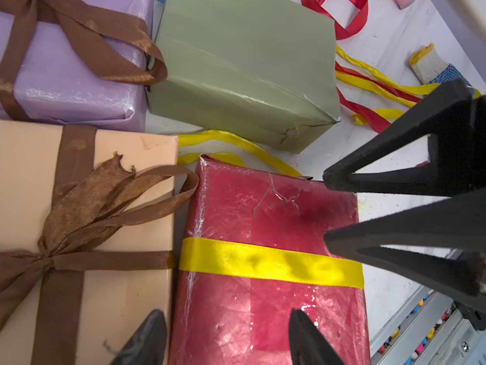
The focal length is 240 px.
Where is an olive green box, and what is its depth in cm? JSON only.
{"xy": [247, 47], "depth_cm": 21.2}
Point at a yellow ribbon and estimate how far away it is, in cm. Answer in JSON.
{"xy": [207, 256], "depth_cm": 14.9}
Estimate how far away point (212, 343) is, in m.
0.14
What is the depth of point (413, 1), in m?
0.43
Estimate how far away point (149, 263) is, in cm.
14.8
